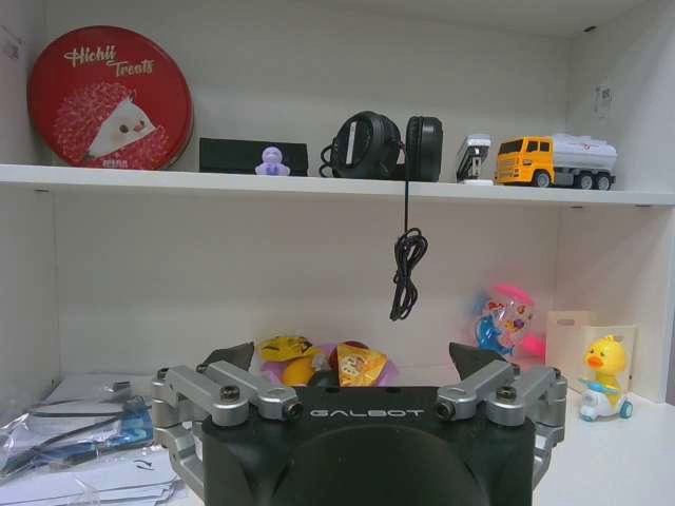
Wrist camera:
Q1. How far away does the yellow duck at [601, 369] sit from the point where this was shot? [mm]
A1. 616

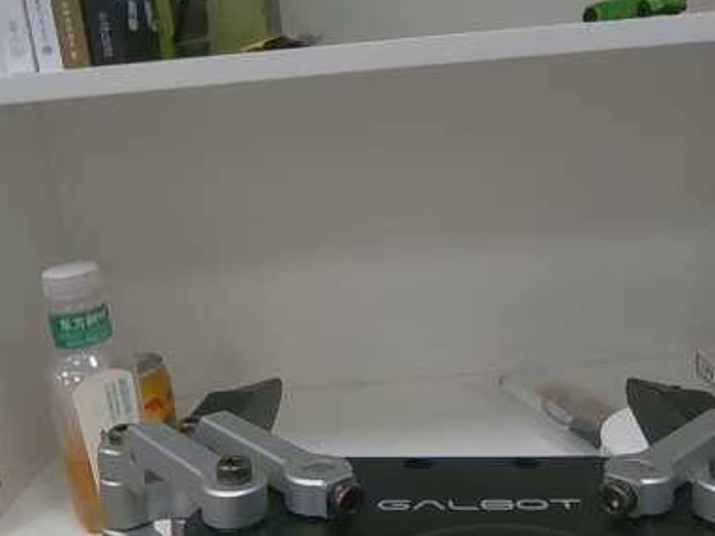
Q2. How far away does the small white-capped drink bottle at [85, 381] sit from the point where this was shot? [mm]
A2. 560

